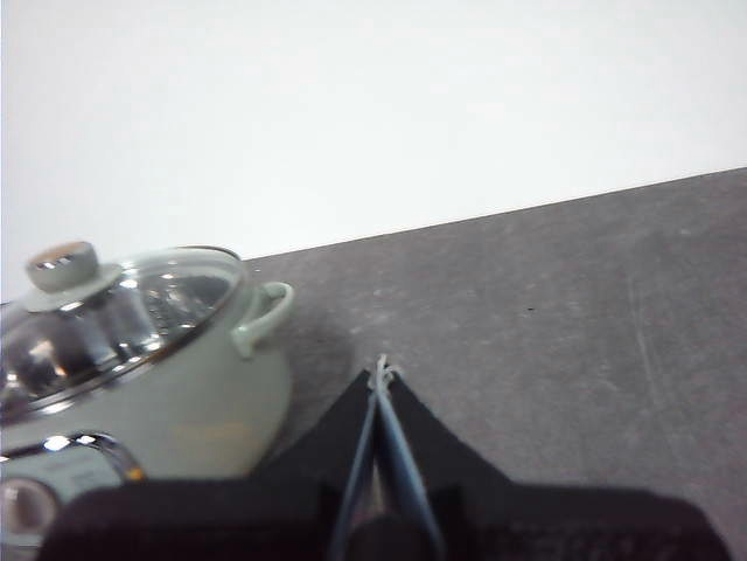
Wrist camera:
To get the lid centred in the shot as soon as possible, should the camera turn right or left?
left
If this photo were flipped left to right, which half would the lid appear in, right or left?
right
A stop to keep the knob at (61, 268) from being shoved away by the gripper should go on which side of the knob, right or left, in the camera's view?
left
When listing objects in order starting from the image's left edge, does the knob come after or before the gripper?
before
